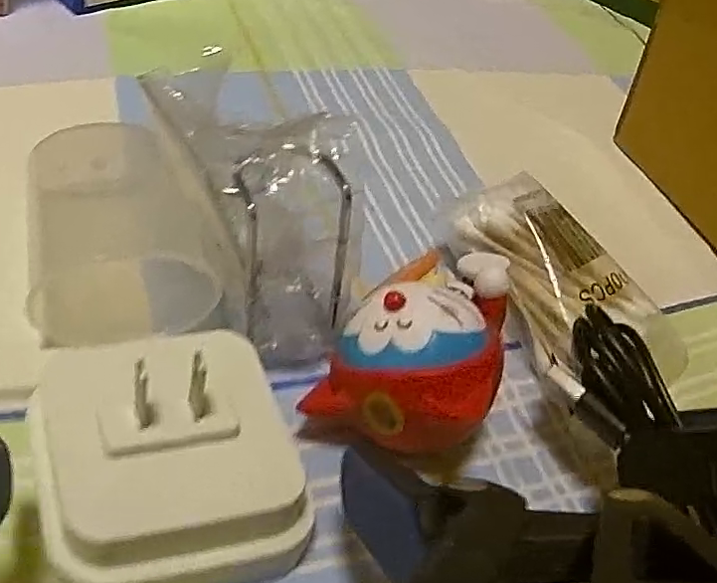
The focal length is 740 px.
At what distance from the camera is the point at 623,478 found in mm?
190

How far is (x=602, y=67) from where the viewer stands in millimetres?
440

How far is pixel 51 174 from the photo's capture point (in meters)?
0.256

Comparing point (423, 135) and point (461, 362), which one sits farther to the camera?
point (423, 135)

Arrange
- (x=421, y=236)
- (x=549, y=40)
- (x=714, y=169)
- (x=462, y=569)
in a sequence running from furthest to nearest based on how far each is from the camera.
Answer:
(x=549, y=40)
(x=714, y=169)
(x=421, y=236)
(x=462, y=569)

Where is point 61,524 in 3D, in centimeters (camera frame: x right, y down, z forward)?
(-6.3, 5.2, 14.9)

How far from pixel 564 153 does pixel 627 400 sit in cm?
18.4

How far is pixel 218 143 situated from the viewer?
7.49 inches

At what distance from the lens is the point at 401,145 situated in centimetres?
32.0

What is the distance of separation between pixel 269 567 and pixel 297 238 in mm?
83

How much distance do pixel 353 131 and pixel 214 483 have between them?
197mm

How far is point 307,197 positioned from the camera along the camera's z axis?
19.1 centimetres

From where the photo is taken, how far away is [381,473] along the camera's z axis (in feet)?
0.423

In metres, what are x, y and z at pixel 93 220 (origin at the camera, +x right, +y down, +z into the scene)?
(-0.091, -0.025, 0.245)

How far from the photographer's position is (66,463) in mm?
153

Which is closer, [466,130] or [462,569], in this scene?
[462,569]

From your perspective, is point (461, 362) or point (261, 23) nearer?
point (461, 362)

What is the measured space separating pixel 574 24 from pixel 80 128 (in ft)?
1.166

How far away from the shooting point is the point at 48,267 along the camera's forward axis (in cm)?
22.6

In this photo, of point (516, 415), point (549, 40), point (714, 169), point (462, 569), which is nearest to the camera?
point (462, 569)

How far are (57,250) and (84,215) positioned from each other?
0.019m

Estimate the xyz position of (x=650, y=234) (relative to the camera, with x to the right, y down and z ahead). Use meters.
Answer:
(0.135, -0.024, 0.320)

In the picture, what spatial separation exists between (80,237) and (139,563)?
12.6 cm
